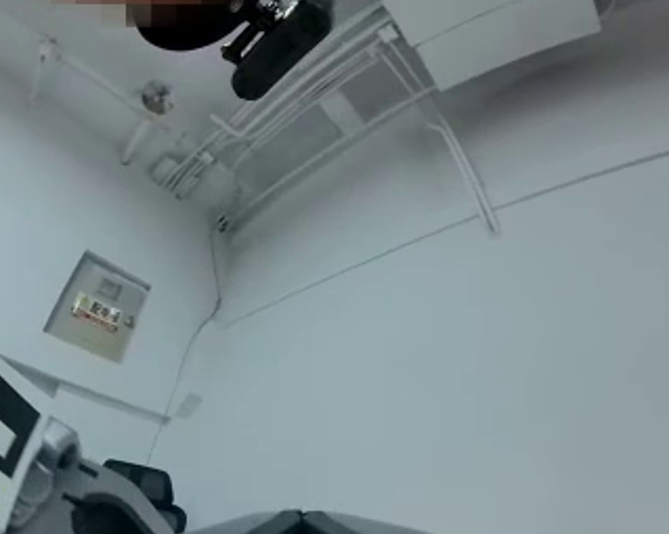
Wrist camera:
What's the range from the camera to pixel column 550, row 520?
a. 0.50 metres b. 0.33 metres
a
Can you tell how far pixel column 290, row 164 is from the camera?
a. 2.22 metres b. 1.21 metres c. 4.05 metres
a
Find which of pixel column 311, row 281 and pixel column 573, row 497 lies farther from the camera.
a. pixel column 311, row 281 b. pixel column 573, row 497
a
